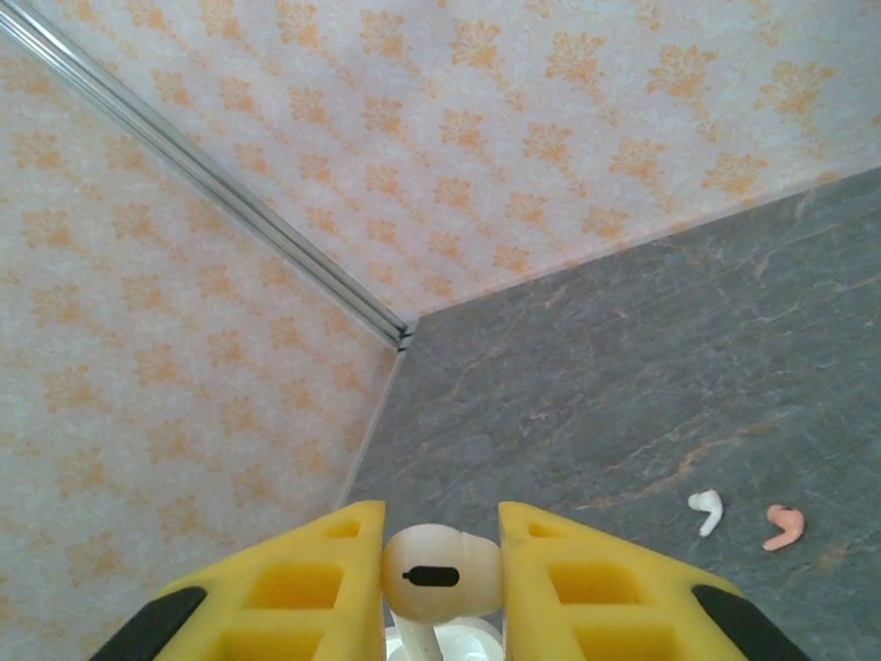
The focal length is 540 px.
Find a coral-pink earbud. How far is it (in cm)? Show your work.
Position in the image: (783, 522)
Endpoints: (782, 547), (787, 508)
Size in pixels = √((787 − 782)² + (547 − 508)²) = 39 px
Physical size ≈ 2.6 cm
Depth = focal length × physical size / size in pixels = 540 × 2.6 / 39 = 36.0 cm
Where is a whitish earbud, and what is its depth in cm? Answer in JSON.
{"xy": [438, 576], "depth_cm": 8.4}
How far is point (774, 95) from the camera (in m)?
0.466
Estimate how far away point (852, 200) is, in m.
0.467
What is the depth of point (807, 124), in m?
0.476
